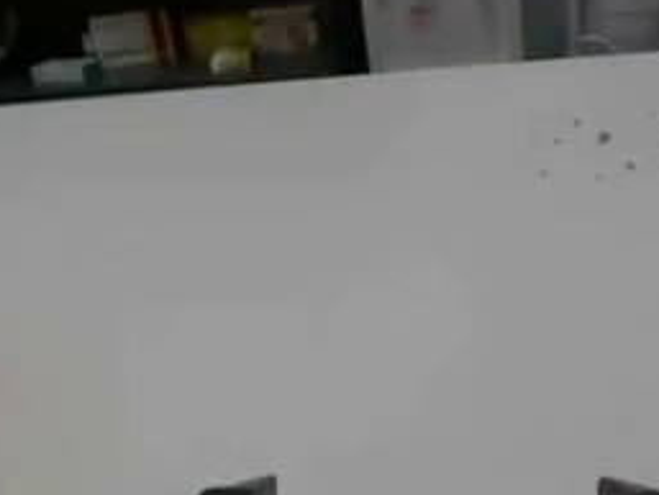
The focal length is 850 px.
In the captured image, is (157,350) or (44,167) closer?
(157,350)

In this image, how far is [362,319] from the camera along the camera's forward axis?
380 mm

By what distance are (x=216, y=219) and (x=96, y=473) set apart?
0.198 metres

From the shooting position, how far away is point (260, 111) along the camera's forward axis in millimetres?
629

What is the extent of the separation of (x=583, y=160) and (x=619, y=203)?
2.29 inches

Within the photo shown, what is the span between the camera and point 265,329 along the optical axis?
38.4 cm

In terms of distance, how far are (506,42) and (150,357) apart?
133.9 cm

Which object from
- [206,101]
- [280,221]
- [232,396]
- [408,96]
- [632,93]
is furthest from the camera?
[206,101]

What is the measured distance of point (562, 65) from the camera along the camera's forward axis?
62.4cm

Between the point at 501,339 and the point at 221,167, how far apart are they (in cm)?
25.9

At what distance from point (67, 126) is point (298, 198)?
0.825 feet

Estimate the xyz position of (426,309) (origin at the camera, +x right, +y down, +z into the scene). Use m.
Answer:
(0.044, 0.028, 0.378)

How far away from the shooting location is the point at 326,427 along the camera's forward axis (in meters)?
0.320

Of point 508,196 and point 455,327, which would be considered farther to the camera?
point 508,196

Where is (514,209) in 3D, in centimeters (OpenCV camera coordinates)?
(9.9, -2.0, 44.8)

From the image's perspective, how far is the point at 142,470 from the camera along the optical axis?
31.7cm

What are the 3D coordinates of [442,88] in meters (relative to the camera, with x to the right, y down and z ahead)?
(0.082, -0.114, 0.618)

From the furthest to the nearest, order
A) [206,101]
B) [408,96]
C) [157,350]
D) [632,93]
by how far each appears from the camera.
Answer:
1. [206,101]
2. [408,96]
3. [632,93]
4. [157,350]

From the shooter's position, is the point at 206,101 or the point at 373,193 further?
the point at 206,101

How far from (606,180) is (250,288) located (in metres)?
0.203

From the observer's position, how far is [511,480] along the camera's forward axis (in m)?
0.281

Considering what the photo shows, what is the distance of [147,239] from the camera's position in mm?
479

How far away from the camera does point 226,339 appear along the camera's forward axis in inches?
15.08
